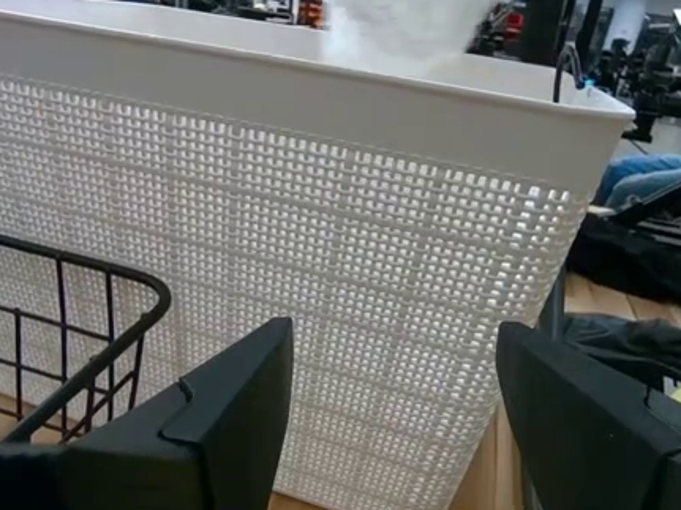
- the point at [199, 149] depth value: 18cm
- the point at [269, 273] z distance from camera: 20cm
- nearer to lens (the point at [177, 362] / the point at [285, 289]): the point at [285, 289]
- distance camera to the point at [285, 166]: 18cm
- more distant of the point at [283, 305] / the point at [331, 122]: the point at [283, 305]
